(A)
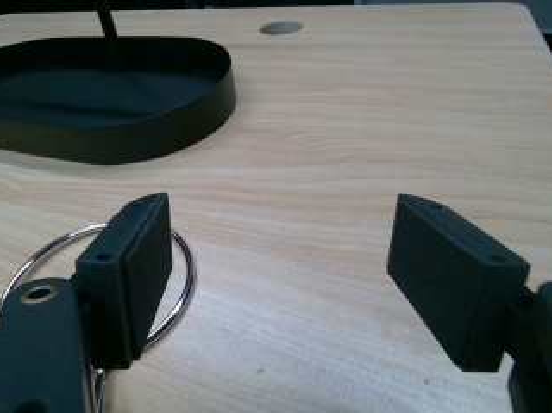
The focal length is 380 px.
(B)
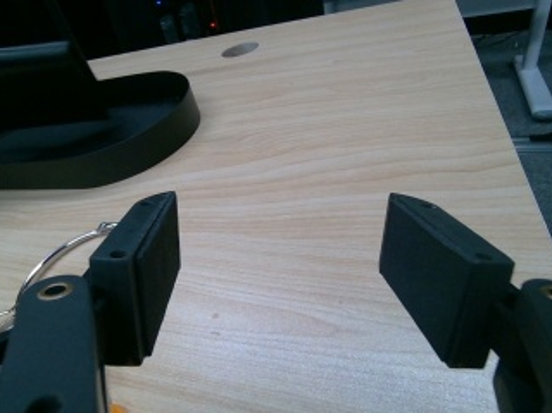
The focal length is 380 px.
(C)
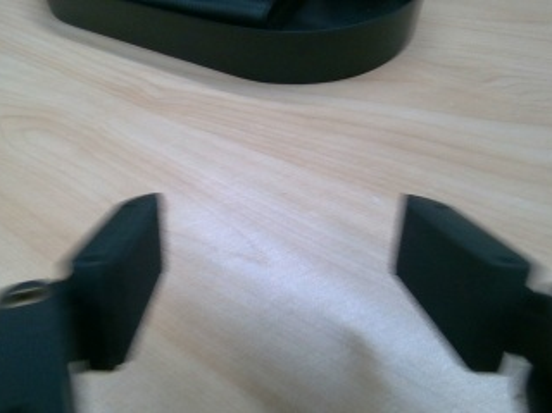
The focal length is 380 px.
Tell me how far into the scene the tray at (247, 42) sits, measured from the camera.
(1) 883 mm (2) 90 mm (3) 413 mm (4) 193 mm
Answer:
4
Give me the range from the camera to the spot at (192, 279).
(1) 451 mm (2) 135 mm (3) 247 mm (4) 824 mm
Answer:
2
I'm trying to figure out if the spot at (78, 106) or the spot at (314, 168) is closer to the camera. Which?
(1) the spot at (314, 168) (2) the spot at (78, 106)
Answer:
1
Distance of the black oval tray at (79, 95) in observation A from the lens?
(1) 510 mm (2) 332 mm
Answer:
2
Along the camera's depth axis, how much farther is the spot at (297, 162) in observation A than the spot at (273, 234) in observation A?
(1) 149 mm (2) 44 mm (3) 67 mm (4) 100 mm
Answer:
2
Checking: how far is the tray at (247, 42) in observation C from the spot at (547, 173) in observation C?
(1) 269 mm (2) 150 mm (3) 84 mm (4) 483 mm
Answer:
2
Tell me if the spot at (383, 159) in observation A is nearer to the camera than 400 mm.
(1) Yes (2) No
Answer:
1
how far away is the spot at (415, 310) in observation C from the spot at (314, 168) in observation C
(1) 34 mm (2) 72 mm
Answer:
2
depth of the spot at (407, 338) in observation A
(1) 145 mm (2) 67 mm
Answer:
1
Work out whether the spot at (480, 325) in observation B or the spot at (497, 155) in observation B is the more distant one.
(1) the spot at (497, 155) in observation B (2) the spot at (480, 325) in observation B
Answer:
1
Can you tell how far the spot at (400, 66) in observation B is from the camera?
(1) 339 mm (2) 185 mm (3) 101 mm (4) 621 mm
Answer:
1
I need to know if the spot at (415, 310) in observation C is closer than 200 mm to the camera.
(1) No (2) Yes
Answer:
2
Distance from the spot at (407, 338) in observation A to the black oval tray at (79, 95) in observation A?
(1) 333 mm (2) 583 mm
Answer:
1
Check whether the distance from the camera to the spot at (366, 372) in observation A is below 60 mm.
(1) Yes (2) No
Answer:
2
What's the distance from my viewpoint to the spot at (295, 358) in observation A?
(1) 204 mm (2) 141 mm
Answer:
2
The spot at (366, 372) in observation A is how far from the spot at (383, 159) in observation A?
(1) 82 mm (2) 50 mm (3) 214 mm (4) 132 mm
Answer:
4
